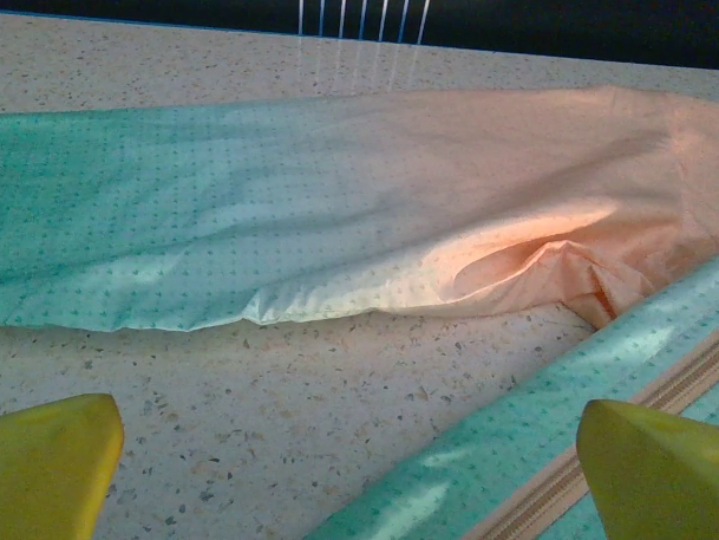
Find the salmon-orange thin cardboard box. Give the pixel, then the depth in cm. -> salmon-orange thin cardboard box not visible
